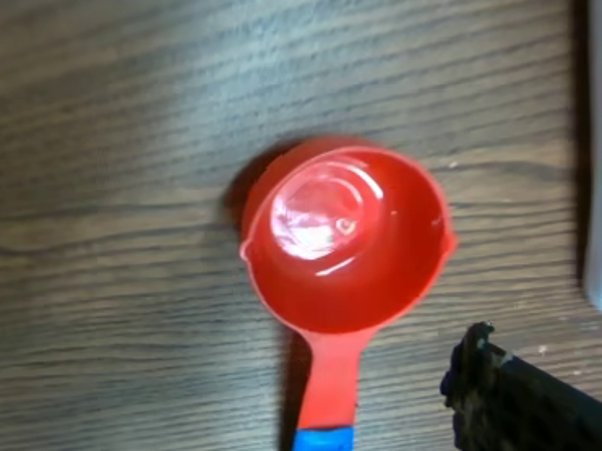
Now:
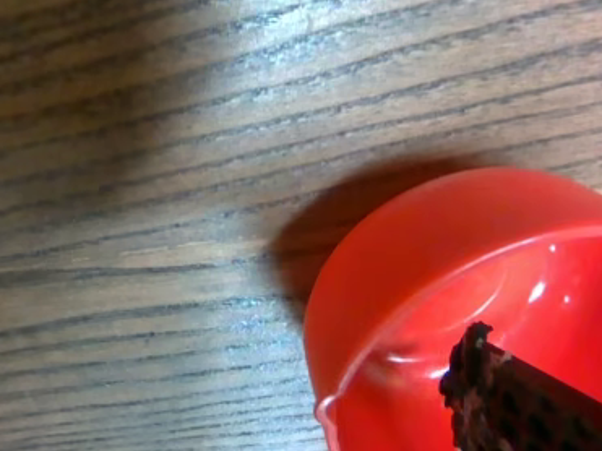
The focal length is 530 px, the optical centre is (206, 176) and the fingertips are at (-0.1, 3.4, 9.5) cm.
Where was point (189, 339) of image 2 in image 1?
[180, 252]
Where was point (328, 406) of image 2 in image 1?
[246, 248]
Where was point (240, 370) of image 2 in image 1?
[211, 275]
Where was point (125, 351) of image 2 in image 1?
[142, 258]
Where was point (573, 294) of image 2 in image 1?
[394, 209]
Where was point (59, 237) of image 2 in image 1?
[106, 185]
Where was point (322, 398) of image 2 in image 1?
[242, 243]
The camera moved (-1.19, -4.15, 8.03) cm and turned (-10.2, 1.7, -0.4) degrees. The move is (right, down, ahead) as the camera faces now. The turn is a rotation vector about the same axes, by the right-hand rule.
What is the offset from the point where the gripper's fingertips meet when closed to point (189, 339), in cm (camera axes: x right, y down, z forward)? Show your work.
Match in image 1: (180, 252)
Lens distortion: small
Corrected for the turn = (180, 252) rotated by (10.2, -1.7, 0.4) degrees = (164, 157)
Parallax in y = 157 − 339 = -182 px
Pixels from centre = 157 − 176 = -19 px
Depth = (focal length × move down − pixels from centre × move ahead) ÷ parallax = (530 × (-4.15) − (-19) × 8.03) ÷ (-182) = (-2199.5 − (-152.57)) ÷ (-182) = -2046.93 ÷ (-182) = 11.2 cm
Right of the camera = (x − centre x) × depth ÷ focal length = (189 − 206) × 11.2 ÷ 530 = -0.4 cm
Down from the camera = (y − centre y) × depth ÷ focal length = (339 − 176) × 11.2 ÷ 530 = 3.4 cm
Offset = (right, down, depth) − fingertips = (-0.4, 3.4, 11.2) − (-0.1, 3.4, 9.5) = (-0.3, 0.0, 1.7) cm
Between the fingers? no
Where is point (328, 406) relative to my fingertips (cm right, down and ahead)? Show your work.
Match in image 1: (246, 248)
Lens distortion: small
Corrected for the turn = (246, 248) rotated by (10.2, -1.7, 0.4) degrees = (230, 153)
Parallax in y = 153 − 406 = -253 px
Pixels from centre = 153 − 176 = -23 px
Depth = (focal length × move down − pixels from centre × move ahead) ÷ parallax = (530 × (-4.15) − (-23) × 8.03) ÷ (-253) = (-2199.5 − (-184.69)) ÷ (-253) = -2014.81 ÷ (-253) = 8.0 cm
Right of the camera = (x − centre x) × depth ÷ focal length = (328 − 206) × 8.0 ÷ 530 = 1.8 cm
Down from the camera = (y − centre y) × depth ÷ focal length = (406 − 176) × 8.0 ÷ 530 = 3.5 cm
Offset = (right, down, depth) − fingertips = (1.8, 3.5, 8.0) − (-0.1, 3.4, 9.5) = (1.9, 0.1, -1.5) cm
Between the fingers? yes
